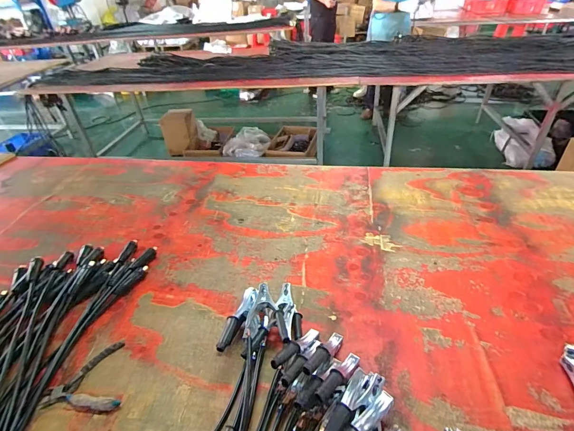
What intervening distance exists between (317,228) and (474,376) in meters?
0.496

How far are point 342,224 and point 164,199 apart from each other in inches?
24.14

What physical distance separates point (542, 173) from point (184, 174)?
4.112 ft

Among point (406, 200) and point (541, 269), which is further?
point (406, 200)

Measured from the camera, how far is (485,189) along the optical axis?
100.6 cm

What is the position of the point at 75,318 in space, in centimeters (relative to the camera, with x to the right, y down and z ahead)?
(-46.5, 22.5, 70.7)

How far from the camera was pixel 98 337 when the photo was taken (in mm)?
680

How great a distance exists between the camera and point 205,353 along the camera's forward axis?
0.631 m

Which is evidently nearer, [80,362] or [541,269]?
[80,362]

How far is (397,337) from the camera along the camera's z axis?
2.074 ft

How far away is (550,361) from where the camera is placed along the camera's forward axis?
0.570m

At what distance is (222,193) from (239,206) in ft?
0.363

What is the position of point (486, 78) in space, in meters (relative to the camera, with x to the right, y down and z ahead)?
(1.300, -0.891, 2.095)

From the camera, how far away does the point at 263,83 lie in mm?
2296

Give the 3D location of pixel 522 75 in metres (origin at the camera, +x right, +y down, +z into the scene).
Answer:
(1.478, -0.874, 2.013)

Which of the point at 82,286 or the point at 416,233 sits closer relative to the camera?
the point at 82,286

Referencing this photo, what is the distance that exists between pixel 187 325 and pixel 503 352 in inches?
24.40

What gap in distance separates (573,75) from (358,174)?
179.5 cm

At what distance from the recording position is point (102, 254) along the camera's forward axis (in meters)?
0.876

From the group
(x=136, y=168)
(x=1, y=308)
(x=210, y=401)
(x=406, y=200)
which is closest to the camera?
(x=210, y=401)

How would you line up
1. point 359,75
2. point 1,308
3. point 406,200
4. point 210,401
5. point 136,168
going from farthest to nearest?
1. point 359,75
2. point 136,168
3. point 406,200
4. point 1,308
5. point 210,401

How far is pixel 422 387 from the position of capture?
55.0 centimetres

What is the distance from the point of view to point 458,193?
1011 millimetres
